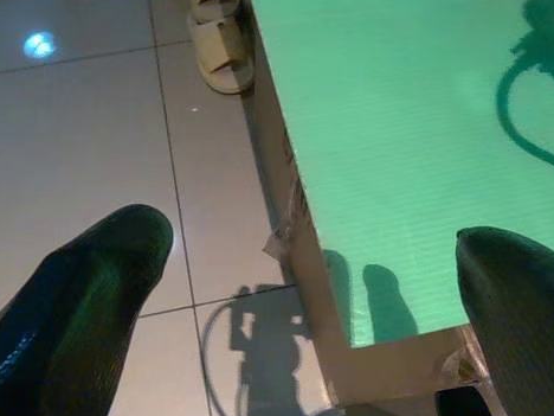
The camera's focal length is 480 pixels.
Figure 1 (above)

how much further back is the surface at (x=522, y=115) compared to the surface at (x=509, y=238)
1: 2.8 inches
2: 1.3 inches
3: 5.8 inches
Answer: 3
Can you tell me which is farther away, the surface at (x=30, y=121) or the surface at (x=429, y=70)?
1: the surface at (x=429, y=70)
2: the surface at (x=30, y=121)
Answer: 2
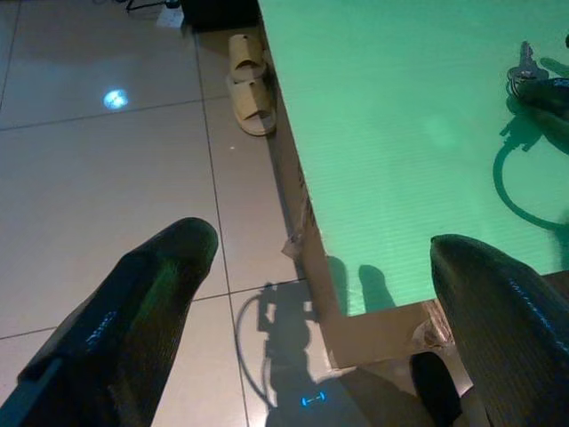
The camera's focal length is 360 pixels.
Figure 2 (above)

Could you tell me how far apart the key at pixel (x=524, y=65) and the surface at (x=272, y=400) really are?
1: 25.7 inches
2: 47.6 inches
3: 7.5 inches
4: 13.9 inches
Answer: 1
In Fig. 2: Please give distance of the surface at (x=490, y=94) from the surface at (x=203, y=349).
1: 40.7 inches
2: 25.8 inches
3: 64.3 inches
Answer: 2
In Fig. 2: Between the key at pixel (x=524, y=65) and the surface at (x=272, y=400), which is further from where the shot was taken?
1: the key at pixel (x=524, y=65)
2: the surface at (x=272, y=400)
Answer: 2
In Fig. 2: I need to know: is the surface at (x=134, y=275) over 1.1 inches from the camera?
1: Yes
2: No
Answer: 1
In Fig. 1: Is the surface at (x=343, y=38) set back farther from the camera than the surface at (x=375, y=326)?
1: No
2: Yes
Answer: 2
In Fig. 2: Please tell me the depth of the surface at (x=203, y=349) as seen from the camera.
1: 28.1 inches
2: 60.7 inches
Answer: 1
